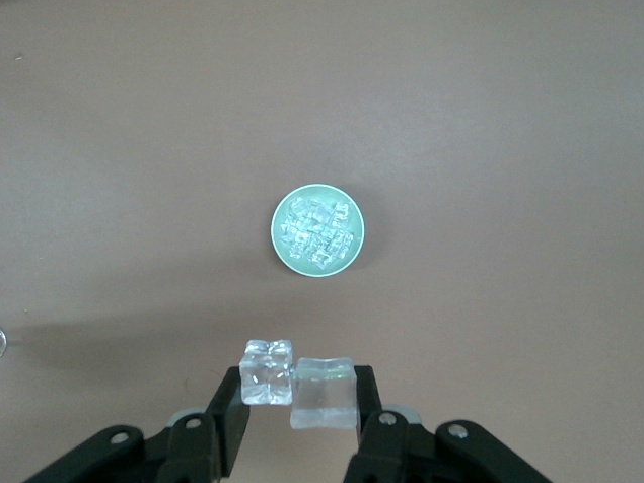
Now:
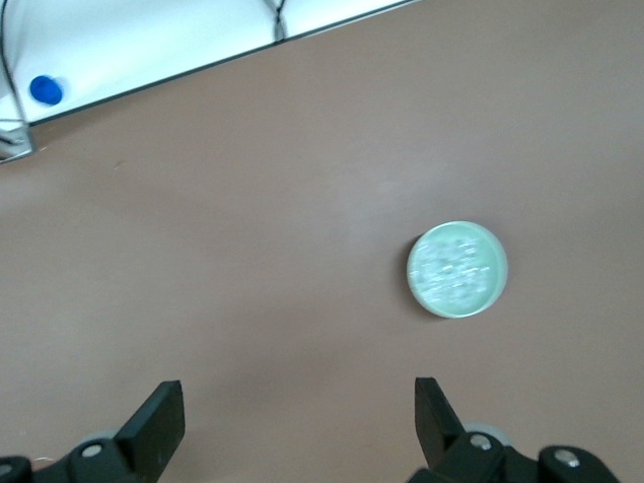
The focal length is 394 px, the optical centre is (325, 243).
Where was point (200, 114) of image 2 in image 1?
[107, 22]
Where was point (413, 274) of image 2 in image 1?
[281, 226]
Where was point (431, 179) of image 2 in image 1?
[323, 139]
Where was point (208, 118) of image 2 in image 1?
[115, 29]
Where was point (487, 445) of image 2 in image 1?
on the gripper
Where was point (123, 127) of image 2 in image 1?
[27, 18]
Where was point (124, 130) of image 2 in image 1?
[28, 22]
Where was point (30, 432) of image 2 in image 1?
out of view
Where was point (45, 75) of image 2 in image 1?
out of view
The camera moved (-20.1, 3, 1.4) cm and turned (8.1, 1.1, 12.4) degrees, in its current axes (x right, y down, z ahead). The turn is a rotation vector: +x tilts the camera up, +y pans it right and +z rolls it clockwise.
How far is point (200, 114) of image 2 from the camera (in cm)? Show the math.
Match in image 1: (107, 22)
Lens distortion: small
Without the rotation = (107, 22) rotated by (-8.1, -1.1, -12.4) degrees = (75, 137)
Disparity in x = 75 - 200 = -125 px
Pixels from centre = 75 - 325 = -250 px
Depth = (focal length * move right - pixels from centre * move ahead) / disparity = (394 * (-20.1) - (-250) * 1.4) / (-125) = (-7919.4 - (-350)) / (-125) = -7569.4 / (-125) = 60.6 cm
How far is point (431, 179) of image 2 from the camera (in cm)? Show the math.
Match in image 1: (323, 139)
Lens distortion: small
Without the rotation = (323, 139) rotated by (-8.1, -1.1, -12.4) degrees = (300, 200)
Disparity in x = 300 - 431 = -131 px
Pixels from centre = 300 - 325 = -25 px
Depth = (focal length * move right - pixels from centre * move ahead) / disparity = (394 * (-20.1) - (-25) * 1.4) / (-131) = (-7919.4 - (-35)) / (-131) = -7884.4 / (-131) = 60.2 cm
